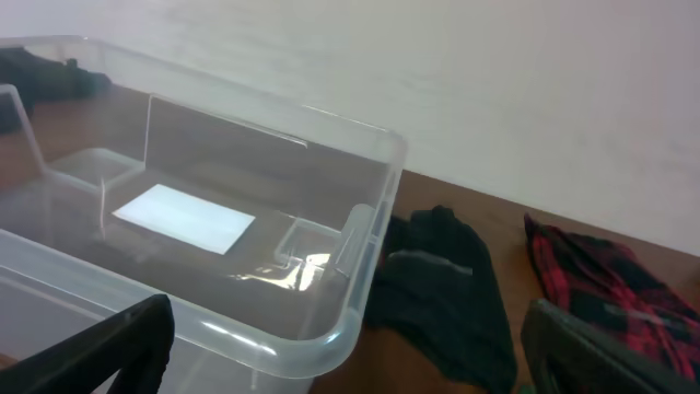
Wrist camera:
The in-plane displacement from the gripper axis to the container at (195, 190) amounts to 178 mm left and 94 mm down.
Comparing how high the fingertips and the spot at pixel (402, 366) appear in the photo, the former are higher.
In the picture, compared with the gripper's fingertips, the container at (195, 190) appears higher.
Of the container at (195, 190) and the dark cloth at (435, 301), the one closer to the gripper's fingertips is the dark cloth.
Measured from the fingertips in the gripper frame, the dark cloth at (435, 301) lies 77 mm right, 142 mm down and 172 mm forward.
